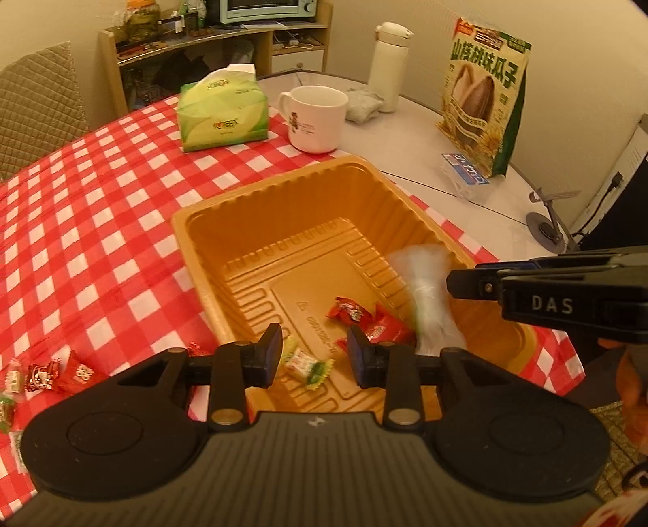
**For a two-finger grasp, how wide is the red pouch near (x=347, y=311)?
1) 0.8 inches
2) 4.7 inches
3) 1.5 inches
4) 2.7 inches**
1

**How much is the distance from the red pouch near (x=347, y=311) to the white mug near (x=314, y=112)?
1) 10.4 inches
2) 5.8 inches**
1

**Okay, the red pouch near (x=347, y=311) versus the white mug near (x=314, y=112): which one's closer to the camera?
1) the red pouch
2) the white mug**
1

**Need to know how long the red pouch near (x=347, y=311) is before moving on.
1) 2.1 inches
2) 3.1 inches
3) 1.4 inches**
3

